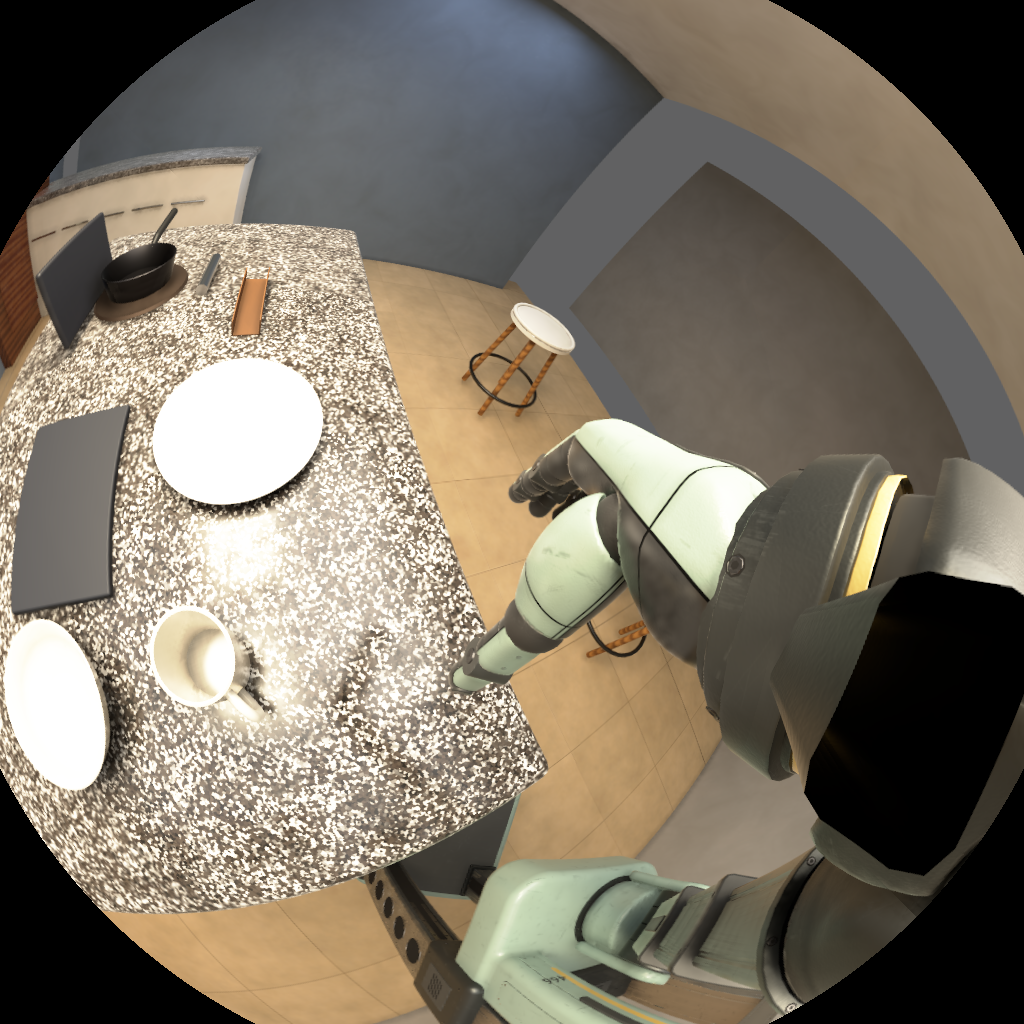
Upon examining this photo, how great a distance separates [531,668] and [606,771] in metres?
0.751

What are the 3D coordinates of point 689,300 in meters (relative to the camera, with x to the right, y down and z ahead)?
(1.955, -2.329, 2.955)

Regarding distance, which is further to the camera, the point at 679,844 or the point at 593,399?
the point at 593,399

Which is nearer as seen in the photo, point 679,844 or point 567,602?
point 567,602

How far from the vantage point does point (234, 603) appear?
0.286 m

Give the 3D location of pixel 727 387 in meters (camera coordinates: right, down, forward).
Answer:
(2.205, -1.274, 2.898)

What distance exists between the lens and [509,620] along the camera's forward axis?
4.40 inches

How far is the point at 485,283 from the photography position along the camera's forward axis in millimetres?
3204

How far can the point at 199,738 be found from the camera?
0.194 m

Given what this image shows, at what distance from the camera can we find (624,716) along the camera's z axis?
5.353ft

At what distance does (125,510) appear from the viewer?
230 mm

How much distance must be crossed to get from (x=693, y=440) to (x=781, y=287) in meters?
1.986

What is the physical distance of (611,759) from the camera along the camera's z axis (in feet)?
4.773

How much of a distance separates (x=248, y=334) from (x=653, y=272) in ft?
14.115

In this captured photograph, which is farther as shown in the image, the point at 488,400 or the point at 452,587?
the point at 488,400

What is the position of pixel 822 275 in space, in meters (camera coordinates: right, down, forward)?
(2.966, -2.259, 1.756)

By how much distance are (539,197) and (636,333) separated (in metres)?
1.948

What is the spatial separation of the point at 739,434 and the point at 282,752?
3.818 metres

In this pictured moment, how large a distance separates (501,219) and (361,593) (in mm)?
3582

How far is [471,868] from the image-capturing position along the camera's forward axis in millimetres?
698

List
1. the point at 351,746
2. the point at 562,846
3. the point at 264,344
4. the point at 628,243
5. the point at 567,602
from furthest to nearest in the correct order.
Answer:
the point at 628,243, the point at 562,846, the point at 264,344, the point at 351,746, the point at 567,602

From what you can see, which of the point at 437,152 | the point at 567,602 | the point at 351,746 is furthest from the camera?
the point at 437,152

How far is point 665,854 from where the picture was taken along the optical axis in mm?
1089
